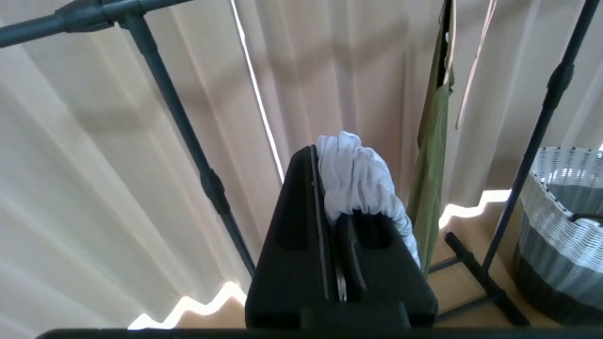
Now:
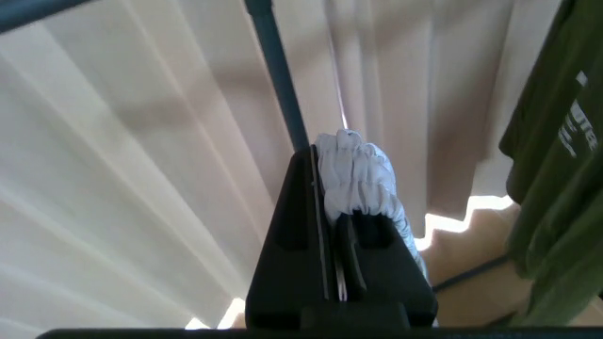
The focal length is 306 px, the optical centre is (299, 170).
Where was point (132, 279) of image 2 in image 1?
[85, 265]
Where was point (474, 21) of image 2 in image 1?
[375, 65]
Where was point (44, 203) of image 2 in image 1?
[10, 187]
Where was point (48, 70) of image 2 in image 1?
[23, 80]
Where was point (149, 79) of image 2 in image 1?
[105, 93]
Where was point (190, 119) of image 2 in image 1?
[139, 126]
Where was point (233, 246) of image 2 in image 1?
[179, 243]
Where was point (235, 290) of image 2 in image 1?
[183, 288]
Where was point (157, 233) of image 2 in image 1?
[109, 223]
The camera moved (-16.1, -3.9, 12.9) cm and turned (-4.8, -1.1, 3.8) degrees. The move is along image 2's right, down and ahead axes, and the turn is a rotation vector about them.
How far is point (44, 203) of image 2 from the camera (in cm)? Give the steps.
In image 1: (10, 187)
Lens distortion: too large to triangulate
Depth ≈ 56.7 cm
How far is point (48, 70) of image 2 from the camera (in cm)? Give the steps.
In image 1: (23, 80)
Lens distortion: too large to triangulate
Depth ≈ 42.9 cm
